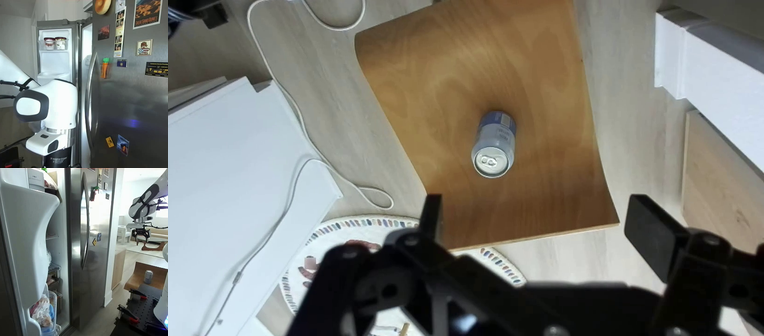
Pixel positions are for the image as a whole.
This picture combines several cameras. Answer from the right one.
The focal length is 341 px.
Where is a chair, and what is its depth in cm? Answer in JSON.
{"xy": [549, 186], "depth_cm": 67.6}
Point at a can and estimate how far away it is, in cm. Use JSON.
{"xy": [495, 140], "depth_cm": 53.8}
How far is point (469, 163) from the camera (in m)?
0.671
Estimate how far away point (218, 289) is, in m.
0.909
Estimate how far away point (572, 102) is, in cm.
59.3
